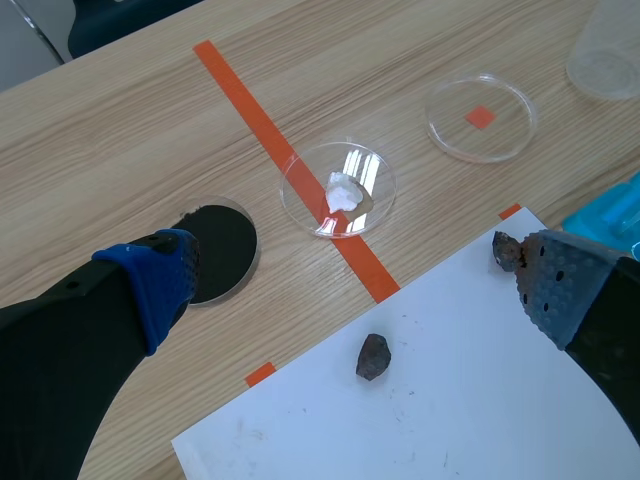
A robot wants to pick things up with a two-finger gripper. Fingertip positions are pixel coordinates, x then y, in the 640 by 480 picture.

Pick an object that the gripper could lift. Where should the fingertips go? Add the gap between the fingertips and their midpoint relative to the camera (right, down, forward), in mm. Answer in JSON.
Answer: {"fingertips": [[312, 196], [377, 195]], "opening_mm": 50, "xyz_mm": [16, -39, 304]}

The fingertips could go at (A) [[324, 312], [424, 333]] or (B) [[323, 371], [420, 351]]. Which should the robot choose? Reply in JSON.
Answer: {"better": "B", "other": "misses"}

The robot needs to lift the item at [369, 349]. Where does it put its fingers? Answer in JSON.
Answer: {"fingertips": [[343, 349], [406, 369]]}

